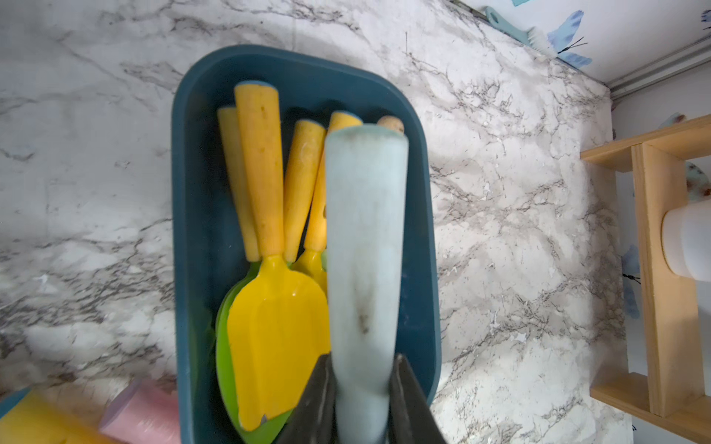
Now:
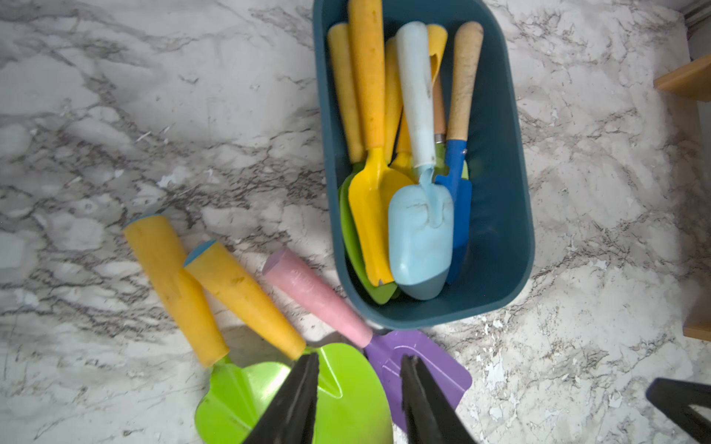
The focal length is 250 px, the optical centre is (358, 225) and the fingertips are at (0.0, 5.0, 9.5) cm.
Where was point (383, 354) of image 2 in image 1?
out of view
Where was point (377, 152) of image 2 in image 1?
[272, 260]
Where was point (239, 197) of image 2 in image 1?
[88, 308]
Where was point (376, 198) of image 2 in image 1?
[271, 311]
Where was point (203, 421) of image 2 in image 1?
out of view
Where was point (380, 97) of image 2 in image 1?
[274, 200]
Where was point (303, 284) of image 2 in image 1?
[157, 435]
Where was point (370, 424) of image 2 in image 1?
out of view
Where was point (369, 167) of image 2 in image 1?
[264, 276]
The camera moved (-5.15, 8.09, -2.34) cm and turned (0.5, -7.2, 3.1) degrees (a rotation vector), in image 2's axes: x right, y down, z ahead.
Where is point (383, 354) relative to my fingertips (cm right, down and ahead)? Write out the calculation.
Same point in image 1: out of view, so can't triangulate
Estimated depth ≈ 21.5 cm
Right of the camera ≈ 2.2 cm
Down from the camera ≈ 10.4 cm
Offset = (right, down, depth) - fingertips = (2.2, 10.4, 21.5) - (0.0, 5.0, 9.5) = (2.2, 5.4, 12.0) cm
Would the fingertips close on that exact spot? no
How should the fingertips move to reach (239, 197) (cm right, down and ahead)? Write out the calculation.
Same point in image 1: (88, 308)
Lens distortion: small
Without the rotation = (88, 308) rotated by (-0.5, 7.2, -3.1) degrees = (152, 313)
Disparity in y = 313 - 197 = 116 px
Pixels from centre = 313 - 225 = 88 px
Depth = (focal length × move down - pixels from centre × move ahead) / disparity = (250 × 8.09 - 88 × (-2.34)) / 116 = (2022.5 - (-205.92)) / 116 = 2228.42 / 116 = 19.2 cm
Right of the camera = (x - centre x) × depth / focal length = (239 - 358) × 19.2 / 250 = -9.1 cm
Down from the camera = (y - centre y) × depth / focal length = (197 - 225) × 19.2 / 250 = -2.2 cm
Offset = (right, down, depth) - fingertips = (-9.1, -2.2, 19.2) - (0.0, 5.0, 9.5) = (-9.1, -7.2, 9.7) cm
Would the fingertips close on that exact spot? no
